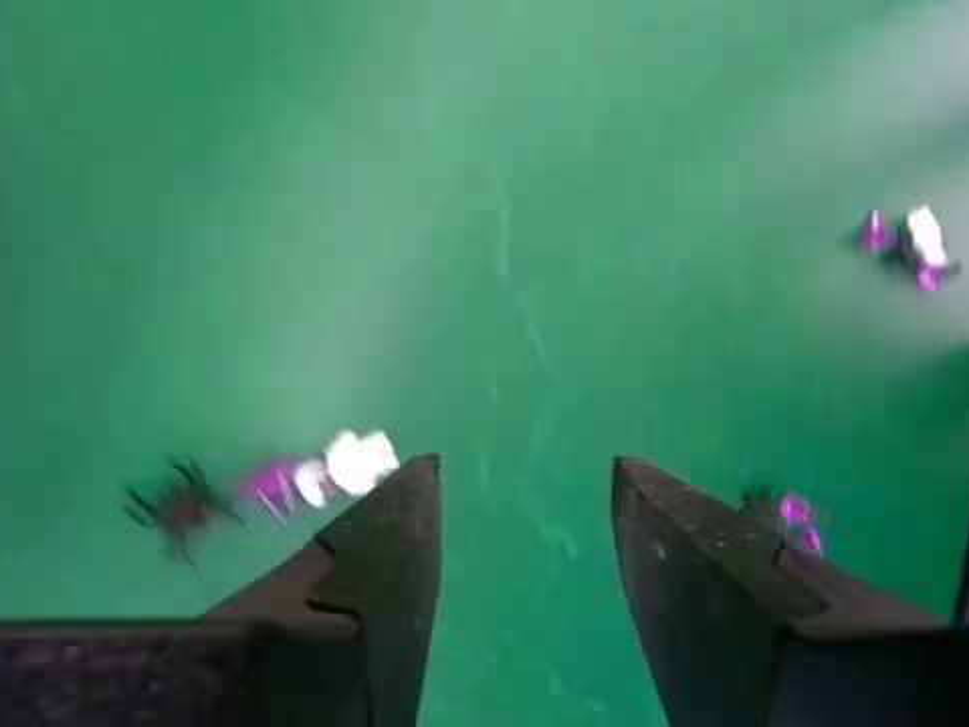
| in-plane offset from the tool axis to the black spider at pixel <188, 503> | Left: 10.2 centimeters; down: 5.8 centimeters |
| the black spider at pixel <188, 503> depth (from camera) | 21.2 centimeters |
